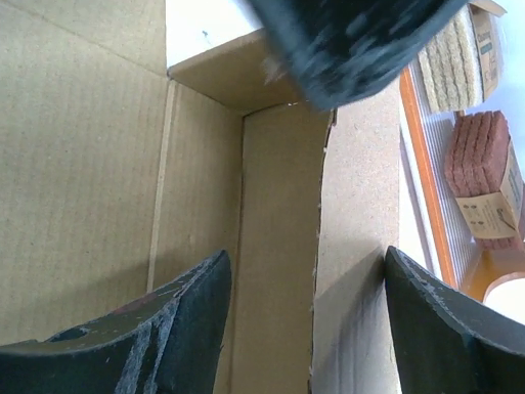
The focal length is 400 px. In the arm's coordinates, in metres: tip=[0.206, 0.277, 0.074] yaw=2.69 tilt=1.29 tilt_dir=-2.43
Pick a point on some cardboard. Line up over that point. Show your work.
Cardboard: at (132, 171)
Spot straight below the gripper: (308, 257)
Error right in the image ≈ -0.034 m
Error up in the image ≈ 0.035 m
Image right, in the arm's axes = (cos(yaw), sin(yaw)) = (cos(2.69), sin(2.69)) = (-0.900, 0.436)
Image up, in the arm's axes = (-sin(yaw), cos(yaw)) = (-0.436, -0.900)
Move = error right · image right + error up · image up = -0.034 · (-0.900, 0.436) + 0.035 · (-0.436, -0.900) = (0.015, -0.046) m
New position = tip + move = (0.206, 0.277) + (0.015, -0.046) = (0.221, 0.231) m
Distance to move = √(0.015² + (-0.046)²) = 0.048 m
Lined up to begin with (within 0.02 m)? 0.048 ≥ 0.02, so no
